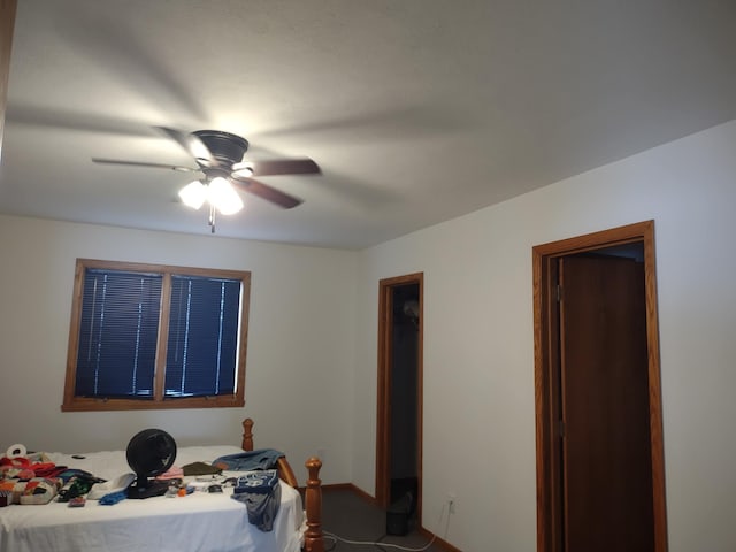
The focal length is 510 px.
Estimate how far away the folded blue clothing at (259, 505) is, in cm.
286.5
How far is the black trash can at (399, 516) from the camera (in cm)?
418.0
